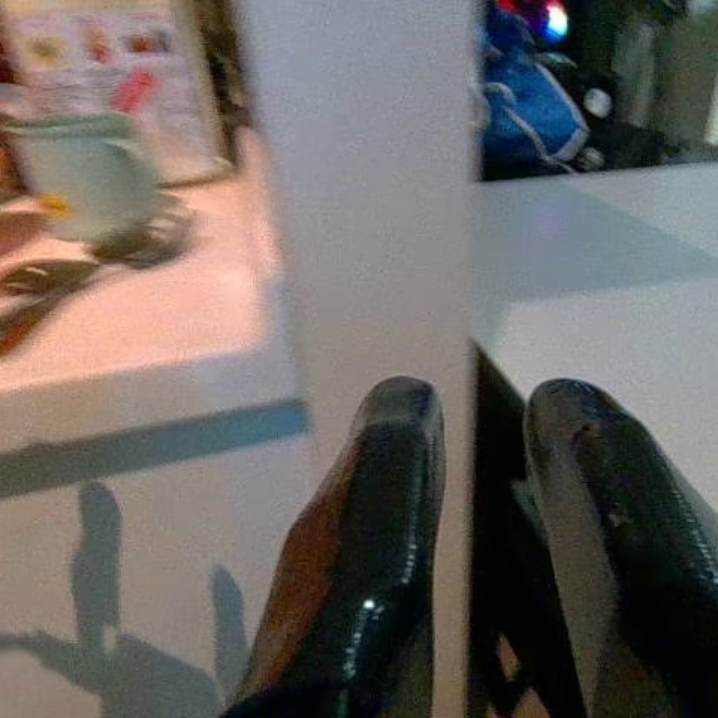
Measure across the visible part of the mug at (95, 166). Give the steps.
Actual span ≈ 8.3 cm
Opposite edges: (33, 194), (144, 146)
Apparent span = √((144 - 33)² + (194 - 146)²) = 121 px
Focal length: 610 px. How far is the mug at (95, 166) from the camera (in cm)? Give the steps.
Depth = focal length × actual span / apparent span = 610 × 8.3 / 121 = 41.8 cm
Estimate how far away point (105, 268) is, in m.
0.39
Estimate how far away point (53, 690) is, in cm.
37.5
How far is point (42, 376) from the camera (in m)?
0.27
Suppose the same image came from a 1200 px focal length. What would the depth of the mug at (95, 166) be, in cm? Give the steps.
Depth = focal length × actual span / apparent span = 1200 × 8.3 / 121 = 82.3 cm
